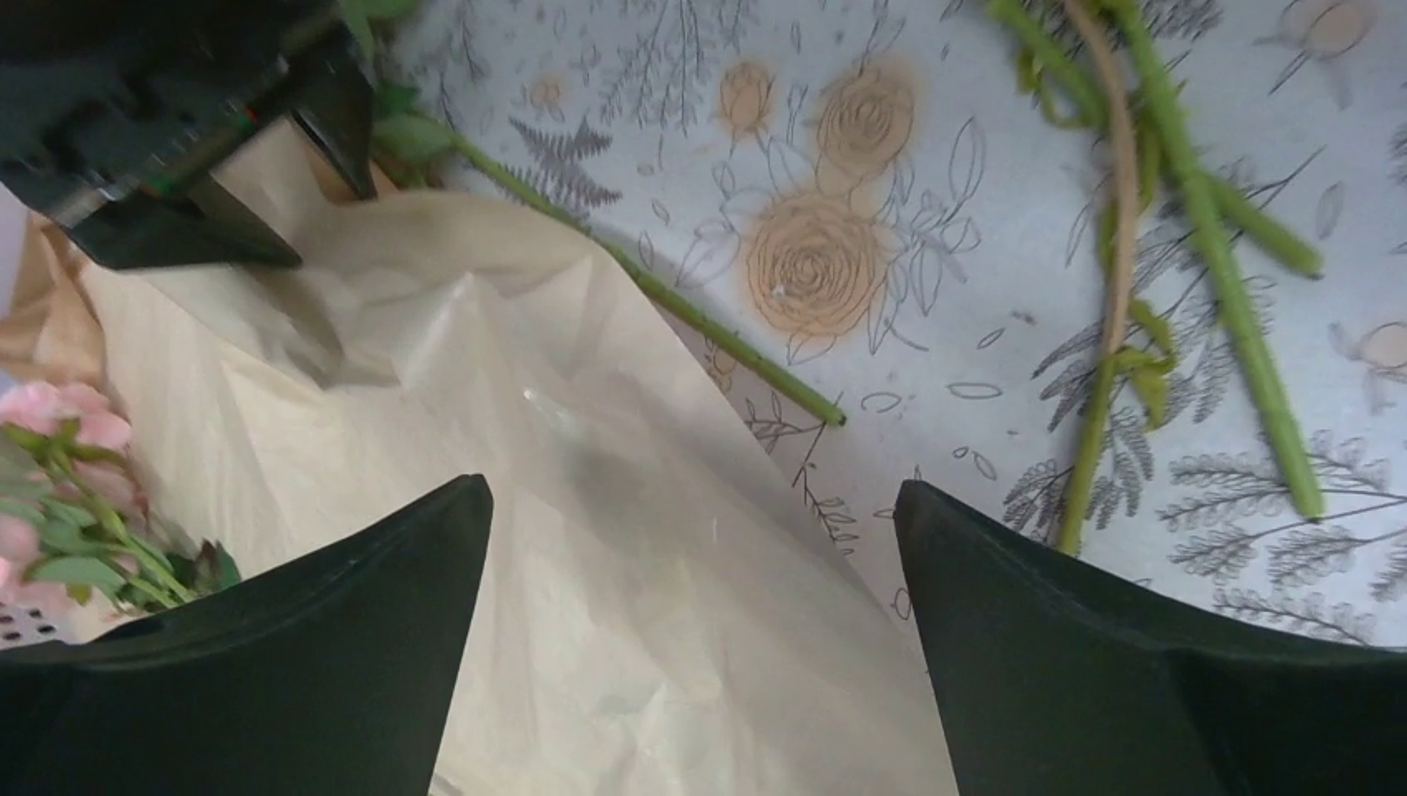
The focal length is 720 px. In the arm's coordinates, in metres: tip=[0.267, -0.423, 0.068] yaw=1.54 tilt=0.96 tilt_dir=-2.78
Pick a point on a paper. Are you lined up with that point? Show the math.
Paper: at (691, 664)
Going straight down, the gripper lands at: (807, 468)
Offset right in the image ≈ -0.040 m
Offset up in the image ≈ -0.065 m
Image right, in the arm's axes = (cos(yaw), sin(yaw)) = (cos(1.54), sin(1.54)) = (0.031, 1.000)
Image up, in the arm's axes = (-sin(yaw), cos(yaw)) = (-1.000, 0.031)
Move = offset right * image right + offset up * image up = -0.040 * (0.031, 1.000) + (-0.065) * (-1.000, 0.031) = (0.064, -0.042) m
New position = tip + move = (0.267, -0.423) + (0.064, -0.042) = (0.331, -0.465) m
Length of the move = sqrt(0.064^2 + (-0.042)^2) = 0.077 m
Lined up (within 0.02 m)? 0.077 >= 0.02, so no
